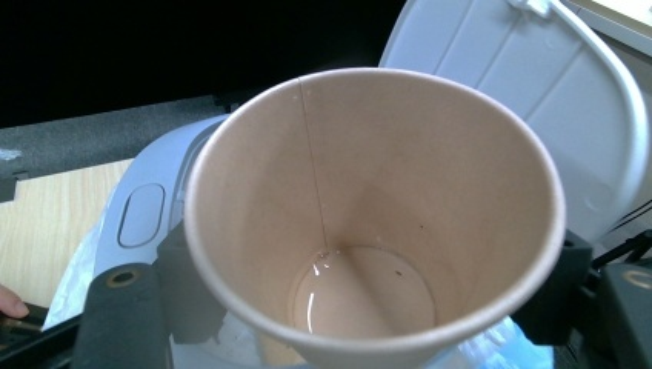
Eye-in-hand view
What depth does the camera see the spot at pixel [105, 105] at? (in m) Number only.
1.401
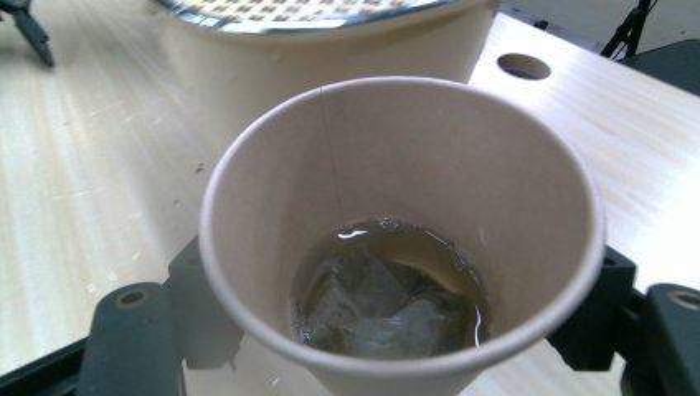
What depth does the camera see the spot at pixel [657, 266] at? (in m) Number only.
0.198
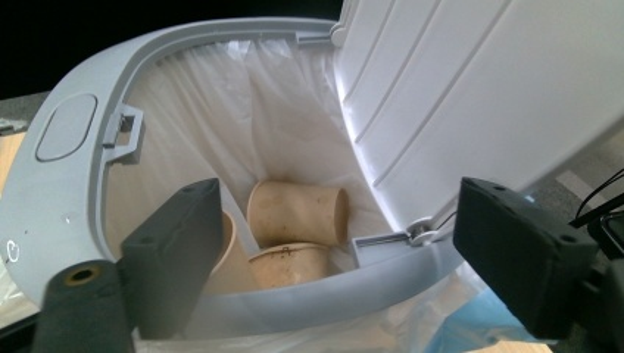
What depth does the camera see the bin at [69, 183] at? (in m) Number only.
0.124
